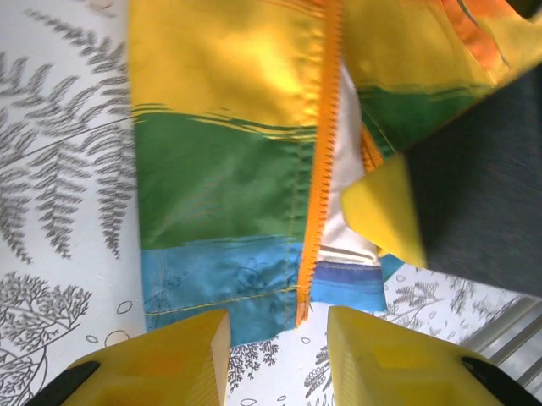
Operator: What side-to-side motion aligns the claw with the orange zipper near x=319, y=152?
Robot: 0.02m right
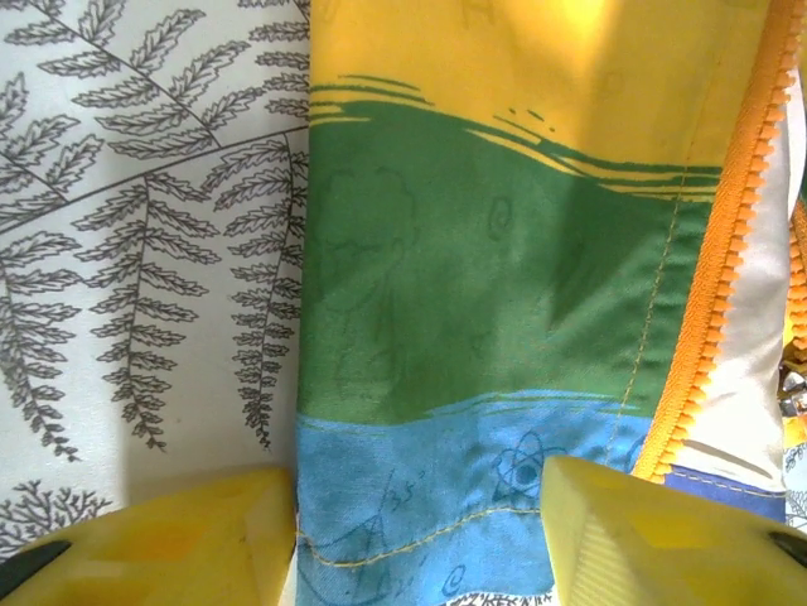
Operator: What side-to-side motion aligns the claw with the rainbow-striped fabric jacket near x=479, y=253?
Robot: 0.01m right
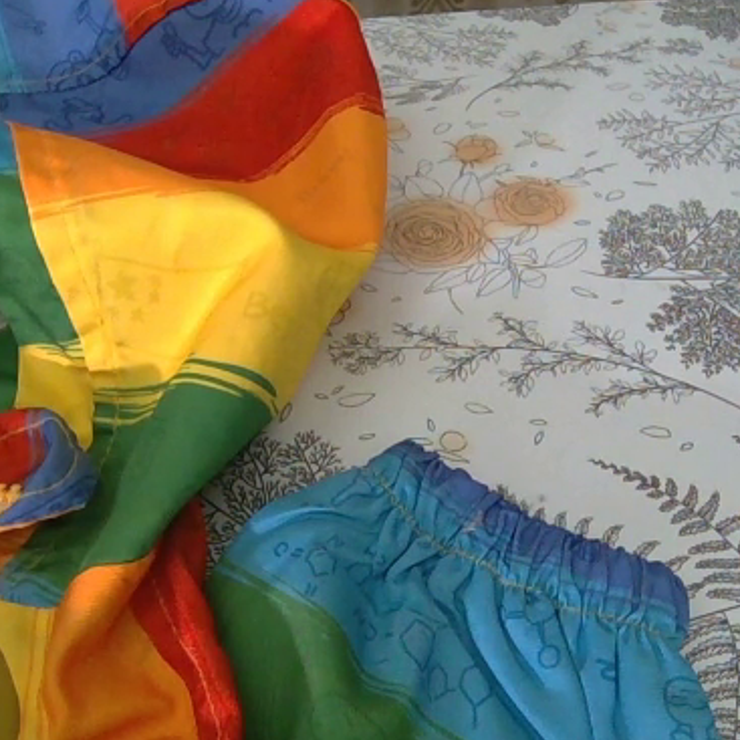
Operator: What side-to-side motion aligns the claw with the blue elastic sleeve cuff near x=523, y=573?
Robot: 0.03m right
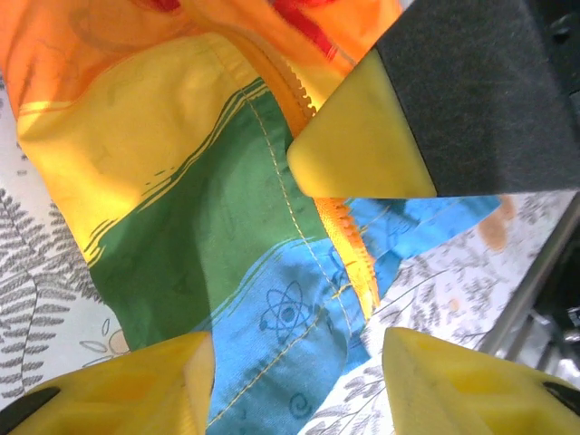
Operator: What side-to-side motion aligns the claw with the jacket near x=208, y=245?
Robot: 0.03m left
